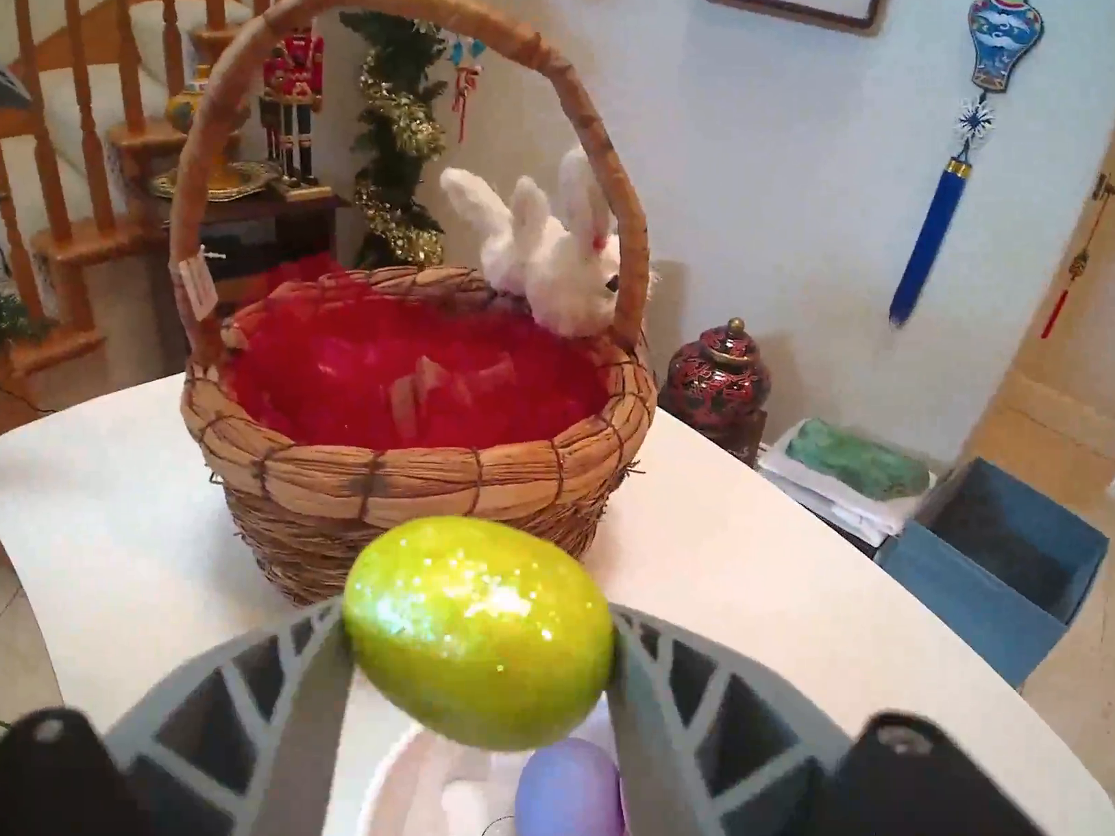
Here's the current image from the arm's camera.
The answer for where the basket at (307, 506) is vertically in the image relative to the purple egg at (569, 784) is up.
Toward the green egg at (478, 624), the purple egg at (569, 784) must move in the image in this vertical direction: up.
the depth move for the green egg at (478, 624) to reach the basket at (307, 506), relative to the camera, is farther
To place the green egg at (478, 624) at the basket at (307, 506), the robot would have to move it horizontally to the left in the image.
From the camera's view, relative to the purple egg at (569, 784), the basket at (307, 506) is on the left.
